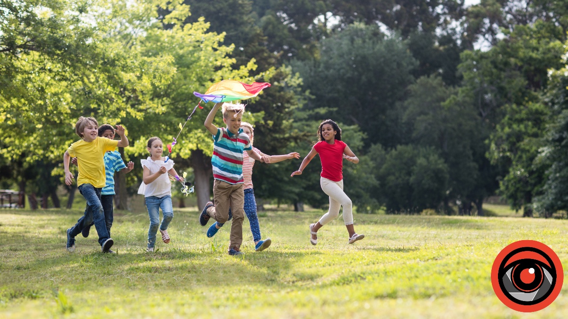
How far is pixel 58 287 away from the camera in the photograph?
6.84 m

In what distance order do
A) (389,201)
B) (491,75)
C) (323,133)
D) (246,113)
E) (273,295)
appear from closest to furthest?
(273,295) → (323,133) → (246,113) → (491,75) → (389,201)

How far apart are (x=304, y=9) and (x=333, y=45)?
15.4 ft

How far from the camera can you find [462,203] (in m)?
47.2

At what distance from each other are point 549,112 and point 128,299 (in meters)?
28.9

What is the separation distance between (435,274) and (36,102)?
15.0 m

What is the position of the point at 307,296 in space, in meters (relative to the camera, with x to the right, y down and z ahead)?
(0.22, 1.31, 5.55)

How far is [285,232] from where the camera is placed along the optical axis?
45.6ft

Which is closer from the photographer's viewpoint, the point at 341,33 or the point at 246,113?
the point at 246,113

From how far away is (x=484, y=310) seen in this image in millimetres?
4633

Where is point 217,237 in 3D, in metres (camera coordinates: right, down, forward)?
(-1.36, 1.58, 11.79)

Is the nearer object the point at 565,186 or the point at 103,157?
the point at 103,157

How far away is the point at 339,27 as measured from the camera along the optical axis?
54125 mm

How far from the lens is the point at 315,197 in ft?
121

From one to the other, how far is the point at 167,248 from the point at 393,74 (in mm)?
40803

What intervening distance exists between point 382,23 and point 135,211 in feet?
115

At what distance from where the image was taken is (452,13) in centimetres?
5234

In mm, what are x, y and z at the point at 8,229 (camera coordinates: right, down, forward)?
(-7449, 1909, 15727)

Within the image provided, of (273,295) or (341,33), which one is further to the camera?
(341,33)

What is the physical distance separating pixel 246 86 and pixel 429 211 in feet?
73.3

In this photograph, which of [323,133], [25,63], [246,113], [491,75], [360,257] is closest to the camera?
[360,257]

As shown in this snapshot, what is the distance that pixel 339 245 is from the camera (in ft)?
33.0

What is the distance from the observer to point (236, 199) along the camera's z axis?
8.79m
